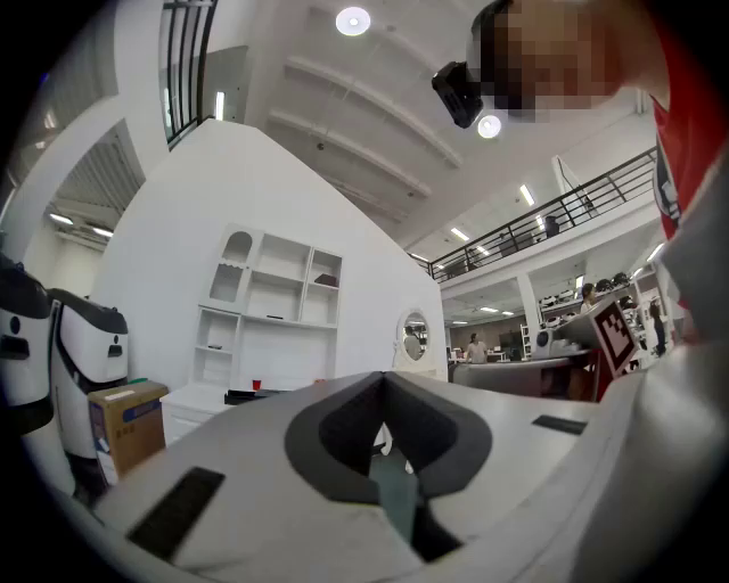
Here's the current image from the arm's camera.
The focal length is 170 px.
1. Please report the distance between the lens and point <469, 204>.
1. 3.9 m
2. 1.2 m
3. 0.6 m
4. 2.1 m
1. 3.9 m
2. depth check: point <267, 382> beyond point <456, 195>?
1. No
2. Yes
1. No
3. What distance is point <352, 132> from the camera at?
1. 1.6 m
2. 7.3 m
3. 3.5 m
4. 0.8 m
3. 3.5 m
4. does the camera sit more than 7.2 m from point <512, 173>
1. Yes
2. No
2. No
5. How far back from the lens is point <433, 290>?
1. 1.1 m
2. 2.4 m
2. 2.4 m
